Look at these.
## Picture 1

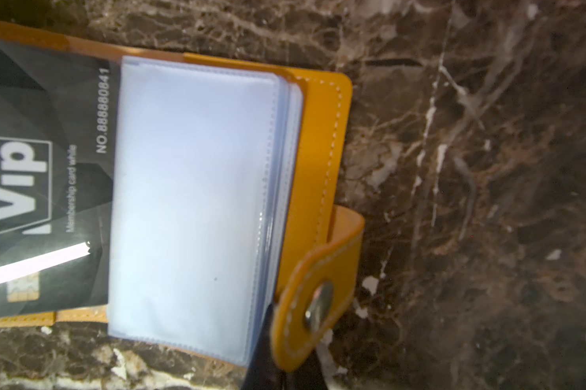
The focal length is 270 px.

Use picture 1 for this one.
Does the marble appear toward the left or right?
Right
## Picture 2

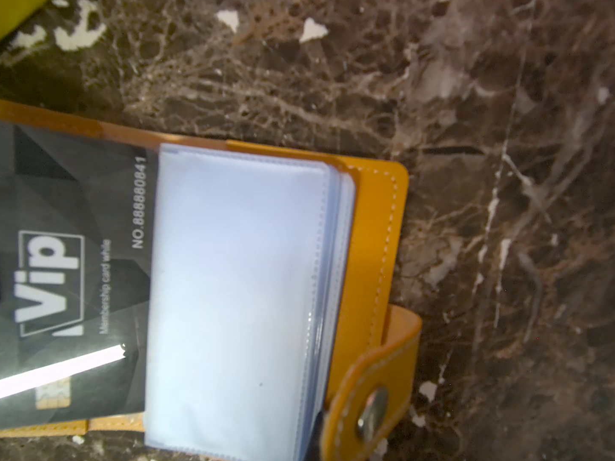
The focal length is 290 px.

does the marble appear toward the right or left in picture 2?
Right
